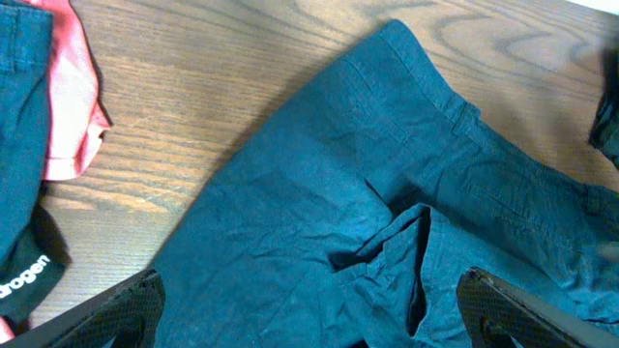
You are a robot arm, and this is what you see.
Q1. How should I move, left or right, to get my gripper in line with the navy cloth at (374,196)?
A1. right

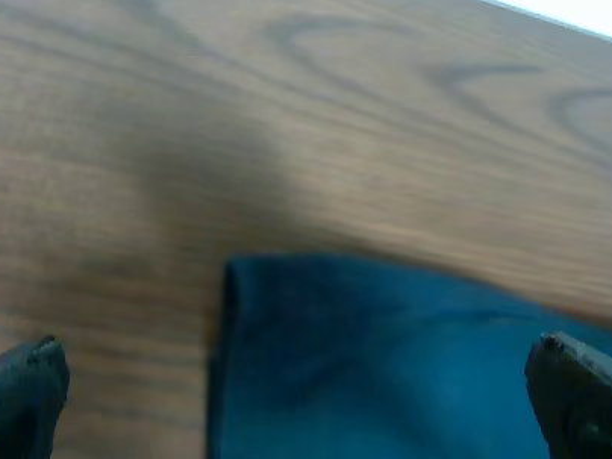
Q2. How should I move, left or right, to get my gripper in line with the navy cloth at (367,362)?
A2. right

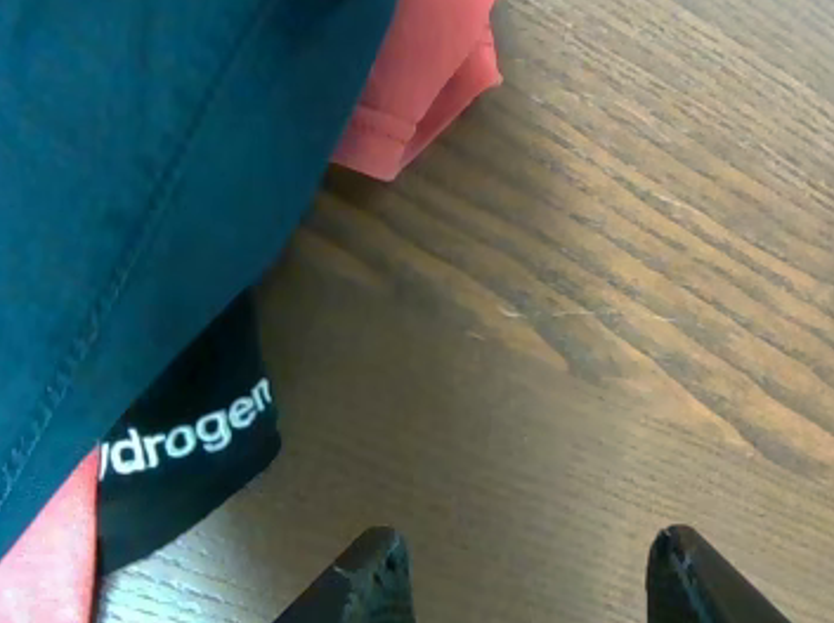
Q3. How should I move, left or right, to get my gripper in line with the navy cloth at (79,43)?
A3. left

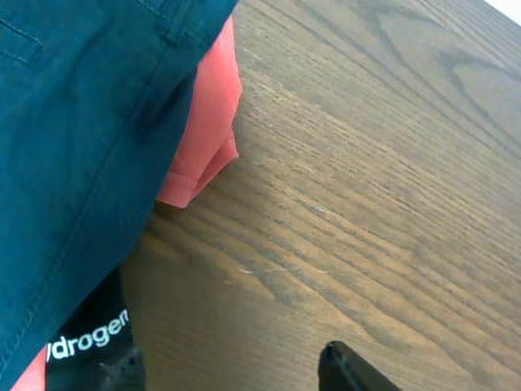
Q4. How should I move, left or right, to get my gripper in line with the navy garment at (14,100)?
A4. left

